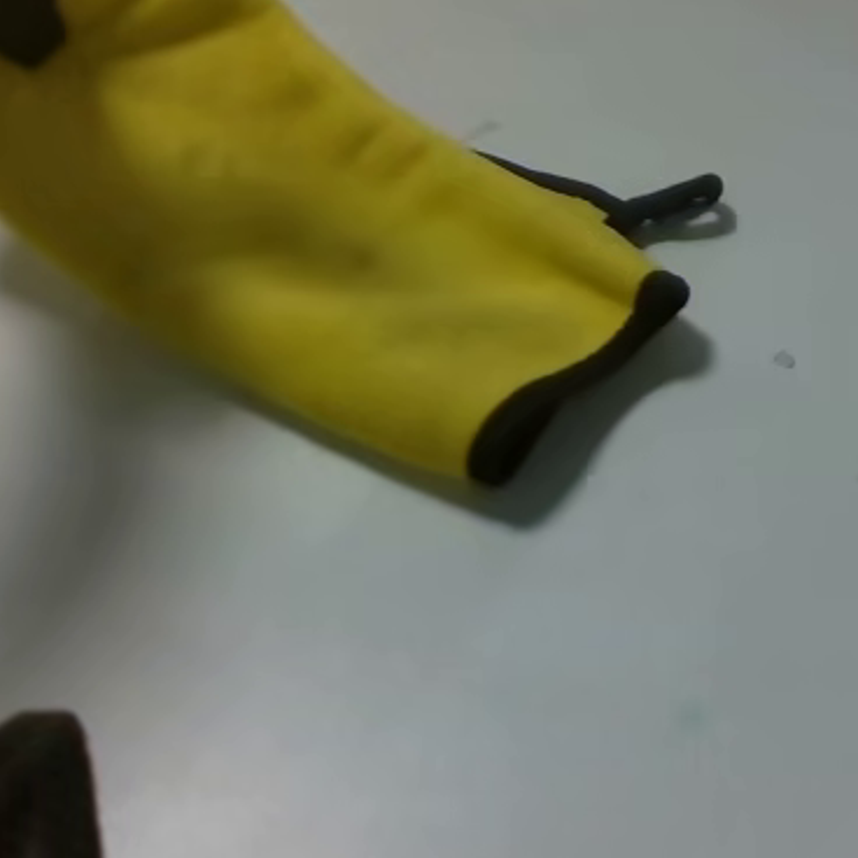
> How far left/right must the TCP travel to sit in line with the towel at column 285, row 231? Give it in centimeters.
Around 10.8 cm to the left.
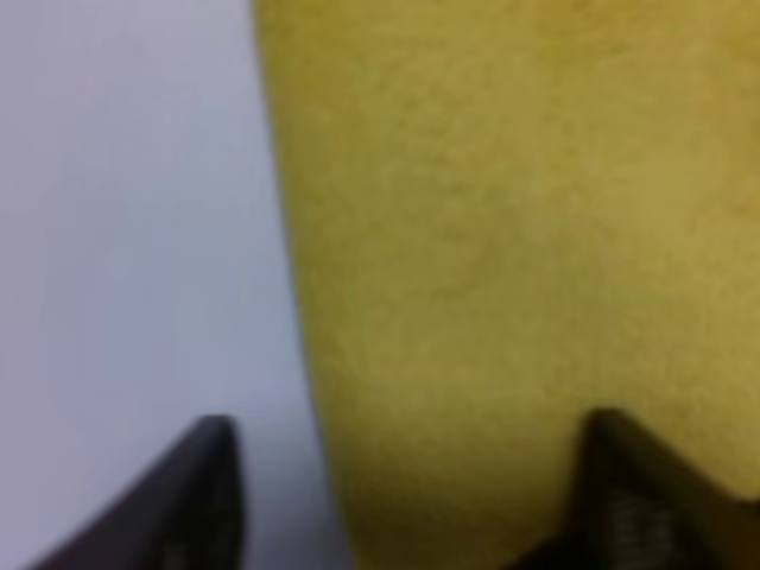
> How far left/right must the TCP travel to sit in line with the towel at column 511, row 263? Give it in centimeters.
Around 1.4 cm to the right.
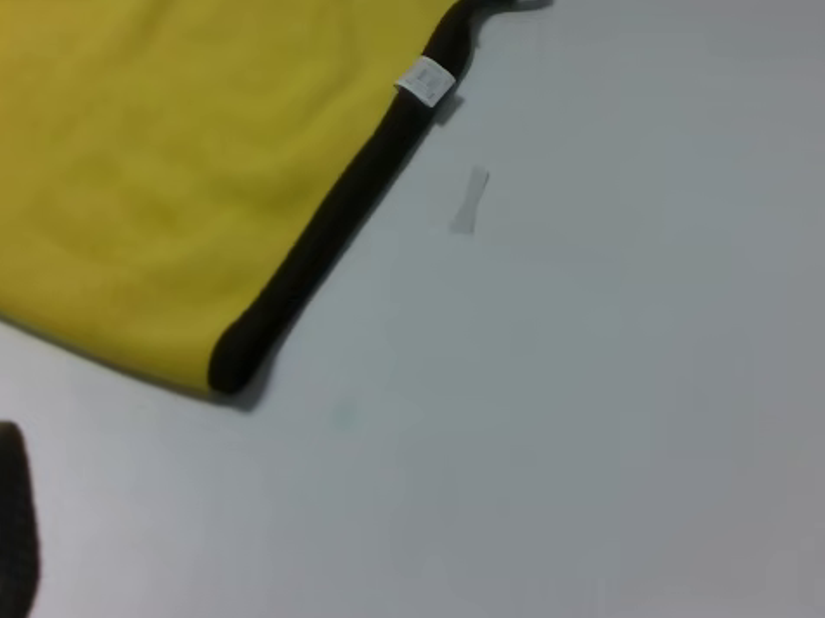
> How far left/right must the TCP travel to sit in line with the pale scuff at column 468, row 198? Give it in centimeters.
Around 3.1 cm to the right.
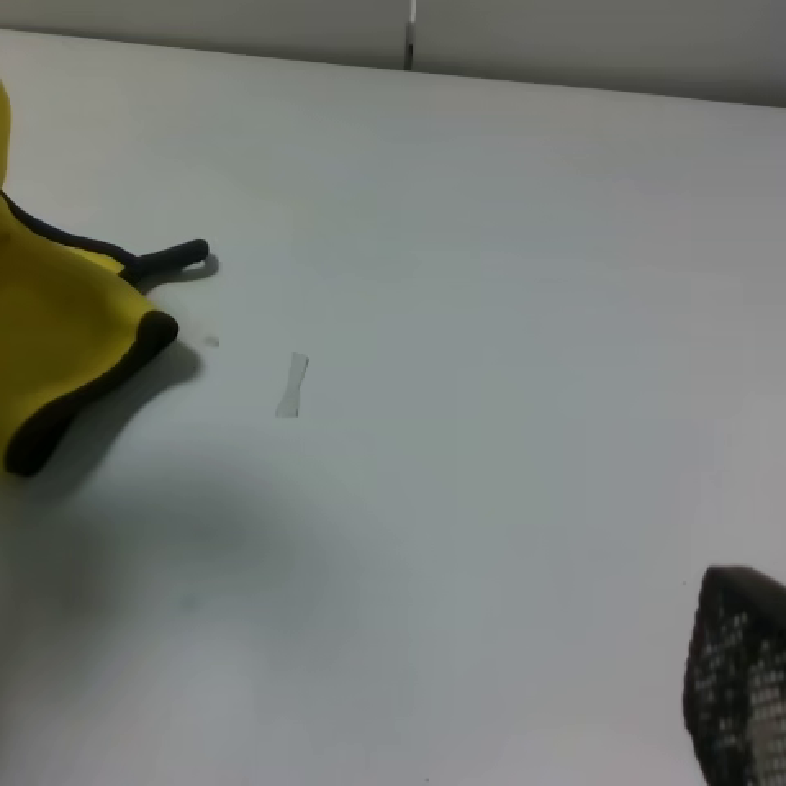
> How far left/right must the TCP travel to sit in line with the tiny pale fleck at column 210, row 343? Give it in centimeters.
Around 3.3 cm to the left.
